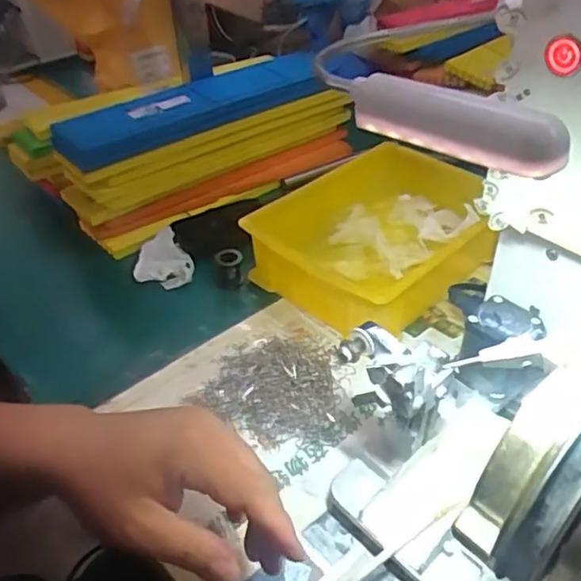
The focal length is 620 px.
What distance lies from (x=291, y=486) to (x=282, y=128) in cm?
44.7

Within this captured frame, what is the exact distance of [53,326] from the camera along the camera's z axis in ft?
1.945

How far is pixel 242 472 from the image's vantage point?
1.077 ft

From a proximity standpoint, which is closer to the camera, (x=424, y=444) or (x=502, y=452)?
(x=502, y=452)

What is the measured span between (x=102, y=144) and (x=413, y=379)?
41.0 centimetres

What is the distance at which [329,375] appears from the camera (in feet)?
1.732

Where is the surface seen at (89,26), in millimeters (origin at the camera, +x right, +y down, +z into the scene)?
(-249, -328, 766)

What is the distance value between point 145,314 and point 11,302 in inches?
5.14

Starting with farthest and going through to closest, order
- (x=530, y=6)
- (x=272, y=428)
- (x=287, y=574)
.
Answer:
(x=272, y=428)
(x=287, y=574)
(x=530, y=6)

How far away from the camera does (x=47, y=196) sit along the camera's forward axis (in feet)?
2.461

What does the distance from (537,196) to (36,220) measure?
57.4cm

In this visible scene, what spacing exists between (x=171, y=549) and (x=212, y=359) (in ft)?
0.775

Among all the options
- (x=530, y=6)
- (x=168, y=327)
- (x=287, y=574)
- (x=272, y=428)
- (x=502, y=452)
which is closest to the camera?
(x=502, y=452)

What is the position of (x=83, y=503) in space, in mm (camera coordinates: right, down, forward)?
(-109, 112, 332)

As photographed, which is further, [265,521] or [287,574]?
[287,574]

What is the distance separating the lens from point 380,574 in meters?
0.403

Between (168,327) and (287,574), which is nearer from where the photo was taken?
(287,574)

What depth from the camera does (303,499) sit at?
447 millimetres

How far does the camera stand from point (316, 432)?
1.604ft

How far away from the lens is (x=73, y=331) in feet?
1.932

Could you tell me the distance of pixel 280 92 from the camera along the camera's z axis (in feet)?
2.364

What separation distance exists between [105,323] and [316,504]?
274mm

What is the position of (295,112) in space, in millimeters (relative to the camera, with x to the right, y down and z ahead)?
(6, -216, 742)
